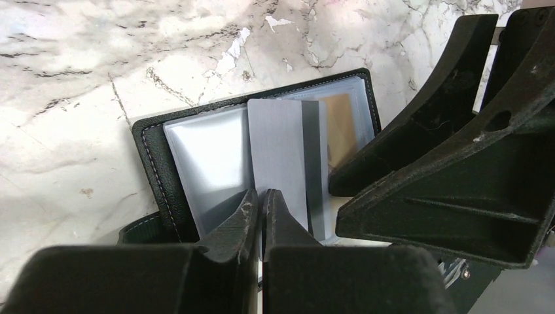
Is the gap between the fingertips and the card holder seen at column 151, row 140 smaller than 12 cm?
1: No
2: Yes
2
